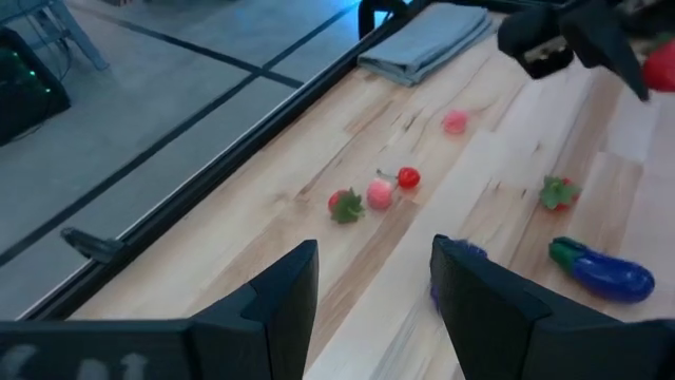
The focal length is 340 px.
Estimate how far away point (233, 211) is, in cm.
39.5
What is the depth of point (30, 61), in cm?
208.7
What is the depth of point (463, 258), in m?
0.088
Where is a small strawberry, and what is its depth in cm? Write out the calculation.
Pixel: (559, 194)
Edges: (553, 210), (564, 177)
Span in pixels = √((564 − 553)² + (210 − 177)²) = 35 px
True span ≈ 3.4 cm
Depth = focal length × true span / span in pixels = 340 × 3.4 / 35 = 33.0 cm
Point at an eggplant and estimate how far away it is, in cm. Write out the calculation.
Pixel: (617, 279)
Edges: (592, 292), (606, 254)
Span in pixels = √((606 − 592)² + (292 − 254)²) = 40 px
True span ≈ 3.3 cm
Depth = focal length × true span / span in pixels = 340 × 3.3 / 40 = 28.1 cm
